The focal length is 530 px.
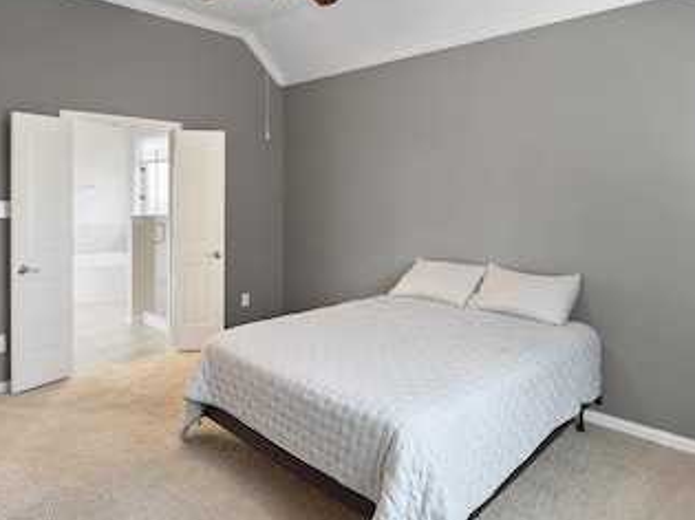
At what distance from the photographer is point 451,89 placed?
4.10 metres

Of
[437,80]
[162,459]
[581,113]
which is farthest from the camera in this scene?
[437,80]

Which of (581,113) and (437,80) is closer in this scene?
(581,113)

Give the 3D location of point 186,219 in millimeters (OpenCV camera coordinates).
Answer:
(-1477, -390, 4692)

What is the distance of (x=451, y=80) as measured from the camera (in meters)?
4.09

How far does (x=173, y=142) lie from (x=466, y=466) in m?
3.57

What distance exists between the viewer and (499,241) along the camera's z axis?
13.0 feet

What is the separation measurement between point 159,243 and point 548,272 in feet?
13.5

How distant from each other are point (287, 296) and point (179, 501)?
3111 millimetres

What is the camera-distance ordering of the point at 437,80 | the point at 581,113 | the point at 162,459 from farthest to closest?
the point at 437,80, the point at 581,113, the point at 162,459

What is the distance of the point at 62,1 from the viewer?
364 centimetres

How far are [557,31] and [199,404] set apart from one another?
3258mm

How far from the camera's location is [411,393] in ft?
7.57

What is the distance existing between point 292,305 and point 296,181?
1272mm

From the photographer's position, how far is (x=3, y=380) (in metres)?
3.73

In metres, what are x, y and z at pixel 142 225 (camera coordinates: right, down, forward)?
(-2.41, -0.42, 5.99)

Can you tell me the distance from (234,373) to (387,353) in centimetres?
78

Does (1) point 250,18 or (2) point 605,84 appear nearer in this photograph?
(2) point 605,84

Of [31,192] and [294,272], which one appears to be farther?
[294,272]

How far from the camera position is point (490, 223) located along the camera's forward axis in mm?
4006

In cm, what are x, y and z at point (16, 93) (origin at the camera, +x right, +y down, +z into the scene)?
(-239, -120, 353)

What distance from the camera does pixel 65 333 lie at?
3.96 meters

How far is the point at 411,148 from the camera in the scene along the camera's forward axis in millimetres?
4398
